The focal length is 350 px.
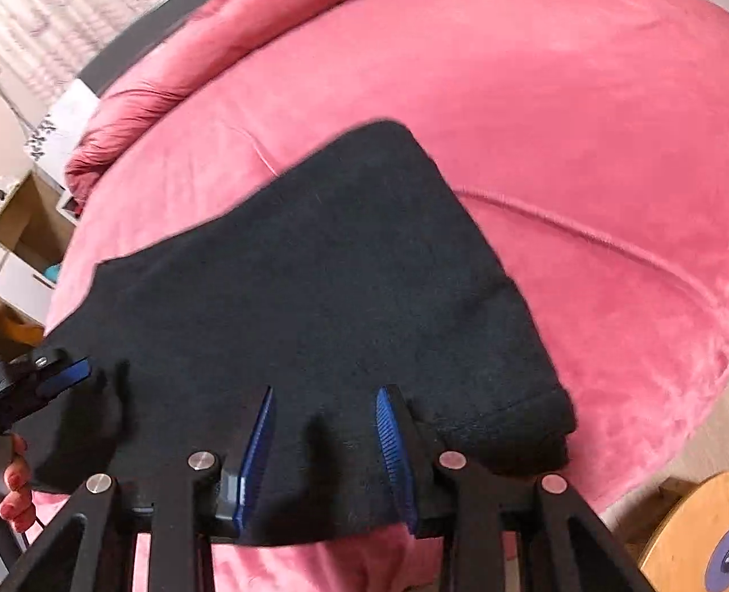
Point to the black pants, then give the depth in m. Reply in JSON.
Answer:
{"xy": [310, 290], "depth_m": 0.186}

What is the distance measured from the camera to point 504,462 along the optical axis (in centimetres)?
11.6

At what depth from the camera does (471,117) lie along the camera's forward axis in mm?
248

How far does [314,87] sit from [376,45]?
0.424 feet

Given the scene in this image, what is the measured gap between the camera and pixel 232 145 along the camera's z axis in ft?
1.300

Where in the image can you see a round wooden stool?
[696,534]

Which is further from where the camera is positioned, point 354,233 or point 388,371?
point 354,233

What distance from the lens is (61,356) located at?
0.184 meters

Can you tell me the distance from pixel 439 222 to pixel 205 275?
160 millimetres

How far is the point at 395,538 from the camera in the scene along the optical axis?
12.2cm

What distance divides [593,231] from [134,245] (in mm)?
475

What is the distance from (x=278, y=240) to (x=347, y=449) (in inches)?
5.22

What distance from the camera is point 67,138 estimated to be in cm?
129.3

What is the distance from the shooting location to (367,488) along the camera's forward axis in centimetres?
13.1

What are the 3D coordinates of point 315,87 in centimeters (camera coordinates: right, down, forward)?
(-5.6, -27.0, 39.6)

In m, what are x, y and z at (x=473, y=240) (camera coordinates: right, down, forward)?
(0.055, -0.028, 0.171)

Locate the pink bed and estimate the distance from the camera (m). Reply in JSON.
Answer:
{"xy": [588, 131], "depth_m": 0.198}

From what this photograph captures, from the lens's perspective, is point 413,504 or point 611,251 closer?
point 413,504

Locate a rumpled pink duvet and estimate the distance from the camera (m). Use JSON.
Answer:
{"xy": [276, 6], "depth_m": 0.666}

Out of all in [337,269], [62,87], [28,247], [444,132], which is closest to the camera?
[337,269]

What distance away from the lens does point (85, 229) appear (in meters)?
0.601
